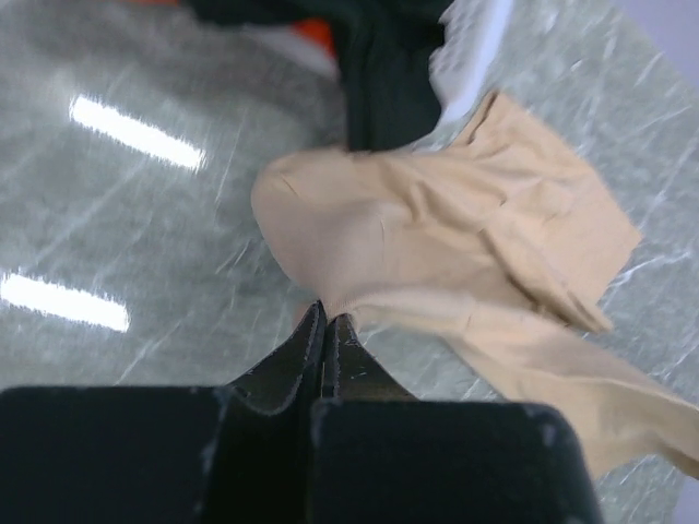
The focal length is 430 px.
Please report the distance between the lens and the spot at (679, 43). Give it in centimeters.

52.3 centimeters

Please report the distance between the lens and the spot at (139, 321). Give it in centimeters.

34.0 centimeters

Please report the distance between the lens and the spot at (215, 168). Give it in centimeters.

34.5 centimeters

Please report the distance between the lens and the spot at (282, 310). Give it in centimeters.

38.8 centimeters

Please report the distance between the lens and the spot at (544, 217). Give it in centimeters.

49.9 centimeters

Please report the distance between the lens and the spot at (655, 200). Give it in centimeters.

58.7 centimeters

